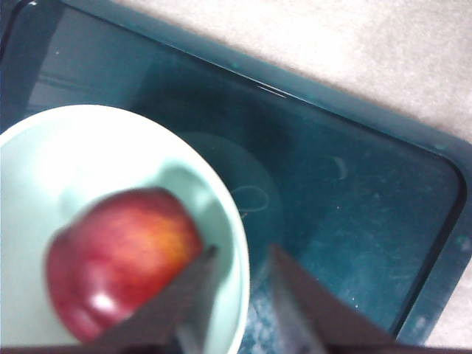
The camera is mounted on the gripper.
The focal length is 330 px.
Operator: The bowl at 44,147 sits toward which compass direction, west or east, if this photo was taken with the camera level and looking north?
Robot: west
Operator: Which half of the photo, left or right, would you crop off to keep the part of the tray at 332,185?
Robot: left
